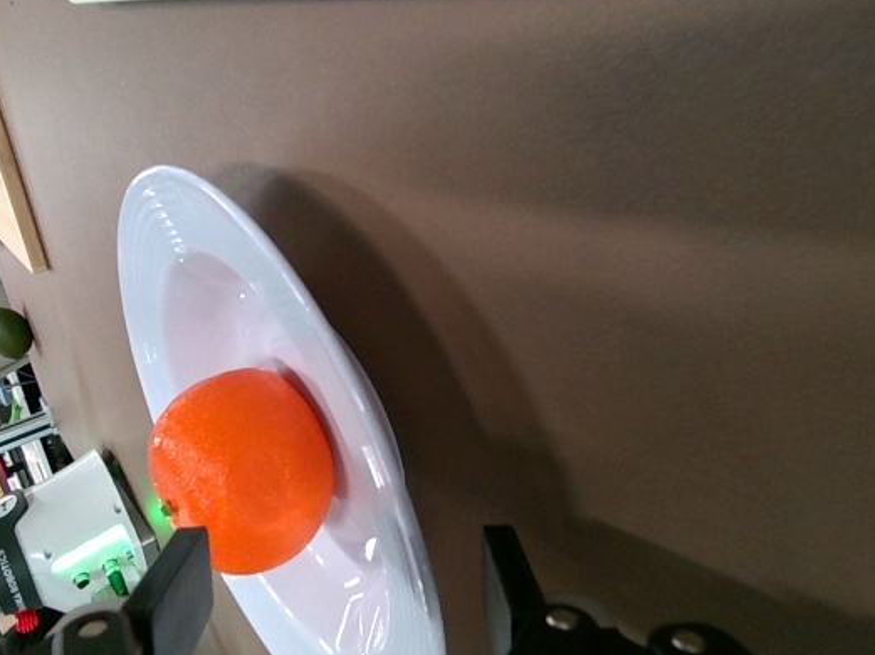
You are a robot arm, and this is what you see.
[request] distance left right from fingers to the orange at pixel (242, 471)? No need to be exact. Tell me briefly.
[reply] Measured left/right from the fingertips, the orange at pixel (242, 471) sits 0.04 m to the left.
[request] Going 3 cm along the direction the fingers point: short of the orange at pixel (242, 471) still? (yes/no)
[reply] Yes
